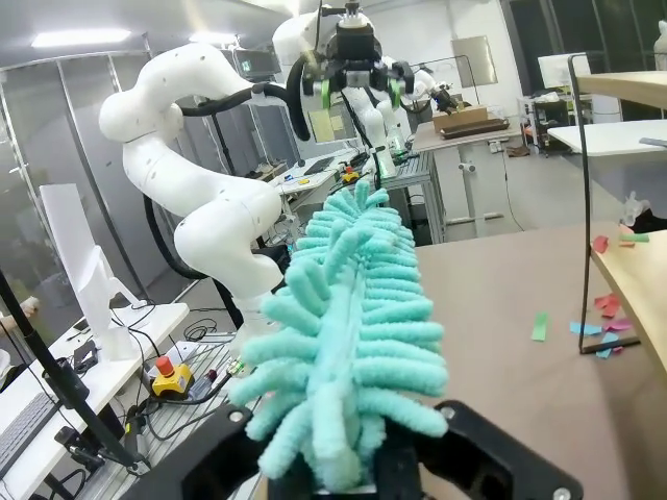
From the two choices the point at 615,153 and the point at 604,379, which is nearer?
the point at 604,379

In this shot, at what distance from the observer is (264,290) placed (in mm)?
718

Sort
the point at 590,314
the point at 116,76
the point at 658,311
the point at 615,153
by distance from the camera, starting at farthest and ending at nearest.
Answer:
the point at 116,76 → the point at 615,153 → the point at 590,314 → the point at 658,311

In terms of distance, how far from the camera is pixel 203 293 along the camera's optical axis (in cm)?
338.5

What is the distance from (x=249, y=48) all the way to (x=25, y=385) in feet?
17.685

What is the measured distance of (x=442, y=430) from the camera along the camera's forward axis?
83 millimetres

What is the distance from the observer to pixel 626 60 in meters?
4.149

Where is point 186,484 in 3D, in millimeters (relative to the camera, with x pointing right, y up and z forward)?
(-35, -53, 73)

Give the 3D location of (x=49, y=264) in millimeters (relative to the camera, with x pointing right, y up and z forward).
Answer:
(-2107, -23, 2204)

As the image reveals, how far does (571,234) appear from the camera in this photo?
2.228 feet

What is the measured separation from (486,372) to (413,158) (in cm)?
217.5

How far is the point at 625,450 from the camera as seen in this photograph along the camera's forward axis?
0.872 feet

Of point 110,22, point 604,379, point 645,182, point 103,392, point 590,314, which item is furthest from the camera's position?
point 110,22

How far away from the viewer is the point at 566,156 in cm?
399.0

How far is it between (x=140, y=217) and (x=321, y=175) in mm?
2041

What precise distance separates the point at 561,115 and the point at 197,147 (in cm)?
463.9

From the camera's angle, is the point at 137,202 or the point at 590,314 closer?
the point at 590,314

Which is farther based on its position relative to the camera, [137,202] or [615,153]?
[137,202]

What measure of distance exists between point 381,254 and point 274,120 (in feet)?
17.520

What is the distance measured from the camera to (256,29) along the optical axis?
4301mm

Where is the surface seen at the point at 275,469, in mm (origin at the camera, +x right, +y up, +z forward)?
(-13, -47, 76)

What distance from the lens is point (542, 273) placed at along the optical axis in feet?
1.974

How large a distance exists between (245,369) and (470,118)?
1.897 m
